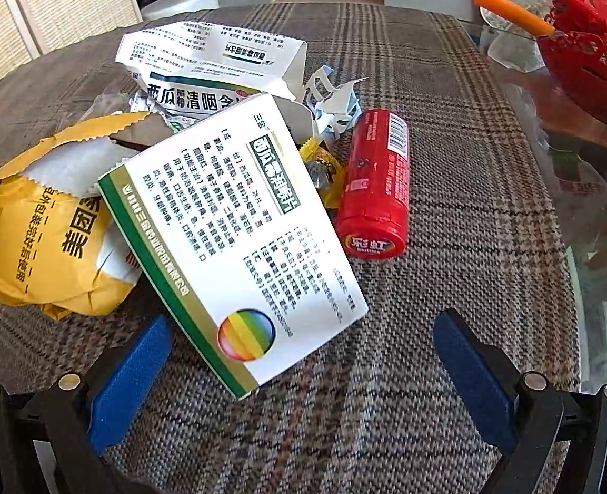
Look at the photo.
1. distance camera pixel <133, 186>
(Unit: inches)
The depth is 3.5 in.
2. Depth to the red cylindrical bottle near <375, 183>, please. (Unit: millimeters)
Depth: 150 mm.
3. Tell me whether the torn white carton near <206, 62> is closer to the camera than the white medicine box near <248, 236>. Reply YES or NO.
NO.
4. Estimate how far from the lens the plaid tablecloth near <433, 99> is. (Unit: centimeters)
It's roughly 22.6 cm from the lens.
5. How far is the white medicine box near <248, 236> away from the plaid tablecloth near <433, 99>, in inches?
approx 8.1 in
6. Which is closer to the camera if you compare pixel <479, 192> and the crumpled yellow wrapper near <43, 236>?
The crumpled yellow wrapper near <43, 236> is nearer the lens.
